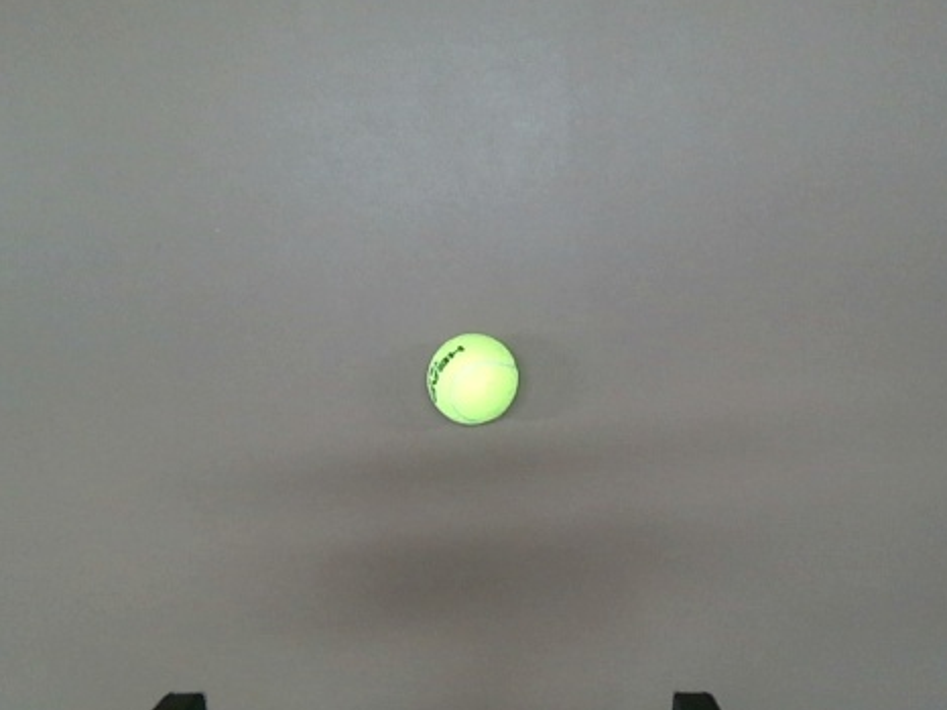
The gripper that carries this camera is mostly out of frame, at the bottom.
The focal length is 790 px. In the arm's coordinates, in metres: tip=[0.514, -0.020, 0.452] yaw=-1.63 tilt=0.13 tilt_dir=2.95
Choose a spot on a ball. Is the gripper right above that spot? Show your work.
Ball: at (474, 369)
Where the gripper would land: (486, 373)
Error right in the picture: about -0.008 m
Error up in the picture: about 0.003 m
Picture right, in the arm's axes = (cos(yaw), sin(yaw)) = (cos(-1.63), sin(-1.63)) = (-0.059, -0.998)
Picture up, in the arm's axes = (-sin(yaw), cos(yaw)) = (0.998, -0.059)
Move = error right * picture right + error up * picture up = -0.008 * (-0.059, -0.998) + 0.003 * (0.998, -0.059) = (0.003, 0.008) m
Target = tip + move = (0.514, -0.020) + (0.003, 0.008) = (0.517, -0.012) m
Distance to move = sqrt(0.003^2 + 0.008^2) = 0.009 m
Lined up (within 0.02 m)? 0.009 < 0.02, so yes
